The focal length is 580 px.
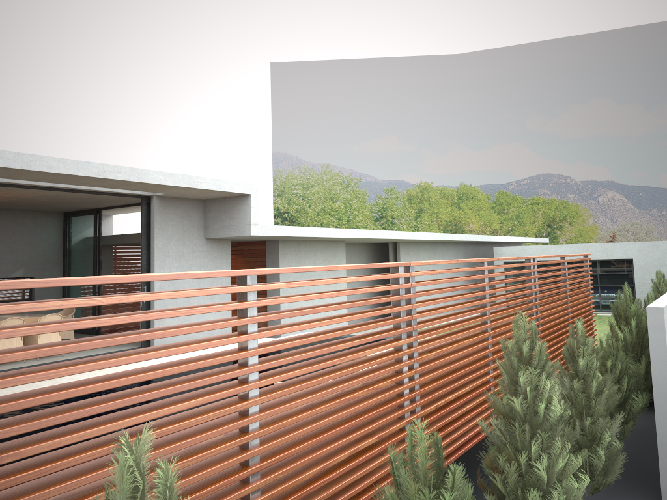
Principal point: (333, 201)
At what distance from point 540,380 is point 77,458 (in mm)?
3292

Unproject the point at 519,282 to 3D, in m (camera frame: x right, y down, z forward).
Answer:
(8.09, 3.51, 25.05)

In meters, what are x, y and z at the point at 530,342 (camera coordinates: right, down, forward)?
(1.56, 1.11, 4.54)

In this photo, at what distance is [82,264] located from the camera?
49.9ft

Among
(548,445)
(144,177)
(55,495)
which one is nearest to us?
(55,495)

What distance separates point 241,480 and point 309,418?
652 mm

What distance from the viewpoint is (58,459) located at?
220 cm

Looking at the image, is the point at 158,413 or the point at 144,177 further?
the point at 144,177

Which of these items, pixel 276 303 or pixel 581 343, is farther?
pixel 581 343

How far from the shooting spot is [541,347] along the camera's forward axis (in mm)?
4360

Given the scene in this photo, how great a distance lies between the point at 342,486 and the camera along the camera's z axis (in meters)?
3.64

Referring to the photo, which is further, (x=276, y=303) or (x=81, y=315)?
(x=81, y=315)

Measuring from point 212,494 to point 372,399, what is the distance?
4.73 ft

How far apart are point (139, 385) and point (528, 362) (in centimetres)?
623

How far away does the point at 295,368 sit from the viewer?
11.3ft

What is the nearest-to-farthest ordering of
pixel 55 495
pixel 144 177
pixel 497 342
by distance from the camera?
1. pixel 55 495
2. pixel 497 342
3. pixel 144 177

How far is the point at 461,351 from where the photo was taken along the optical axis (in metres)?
5.38

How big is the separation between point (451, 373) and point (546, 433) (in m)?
1.06

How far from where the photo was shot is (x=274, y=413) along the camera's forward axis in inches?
125

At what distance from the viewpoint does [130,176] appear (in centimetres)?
1028

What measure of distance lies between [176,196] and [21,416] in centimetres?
1105

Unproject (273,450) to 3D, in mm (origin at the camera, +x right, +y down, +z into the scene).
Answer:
(-341, 1412, 3261)

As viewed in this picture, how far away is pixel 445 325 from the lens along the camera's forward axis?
534 cm
